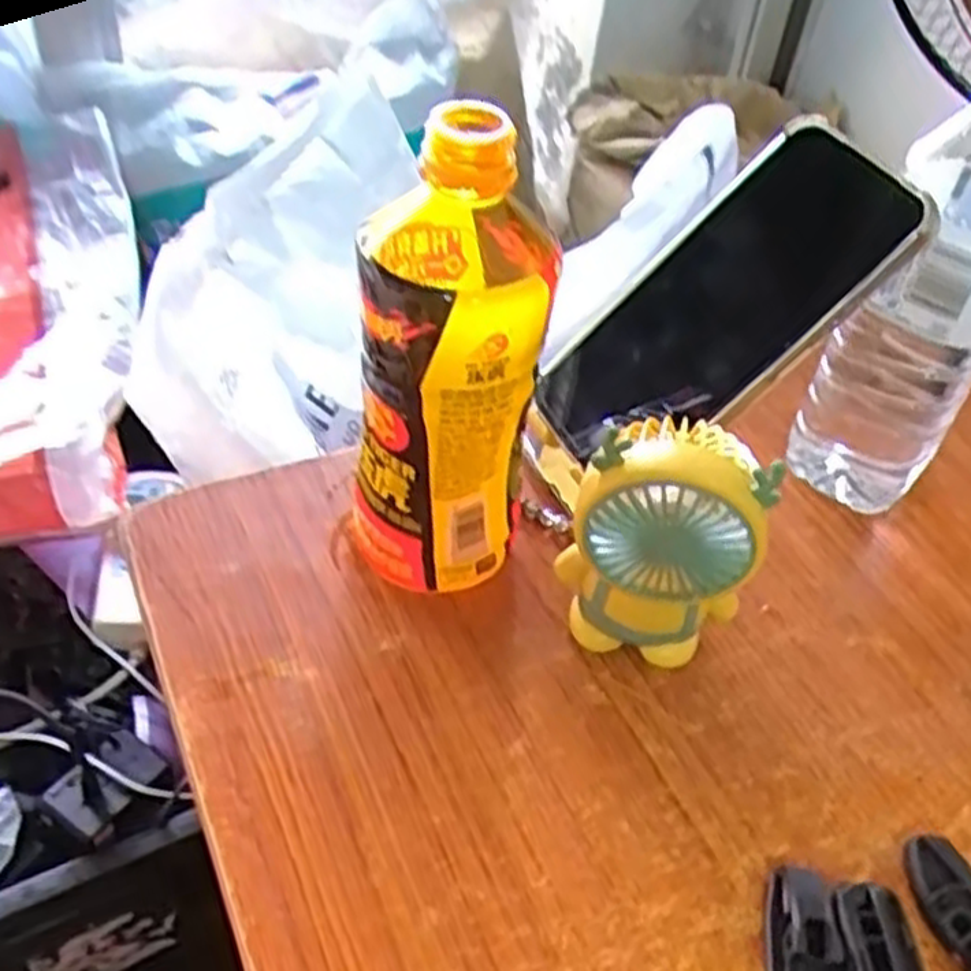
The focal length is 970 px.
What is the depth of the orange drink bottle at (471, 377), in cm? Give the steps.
Edge pixels: (458, 100), (452, 593)
True size ≈ 19.0 cm
Size in pixels = √((458 - 452)² + (593 - 100)²) = 493 px
Distance from the camera = focal length · true size / size in pixels = 970 · 19.0 / 493 = 37.4 cm
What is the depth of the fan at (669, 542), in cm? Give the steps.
Edge pixels: (685, 418), (608, 652)
True size ≈ 9.4 cm
Size in pixels = √((685 - 608)² + (652 - 418)²) = 246 px
Distance from the camera = focal length · true size / size in pixels = 970 · 9.4 / 246 = 37.1 cm
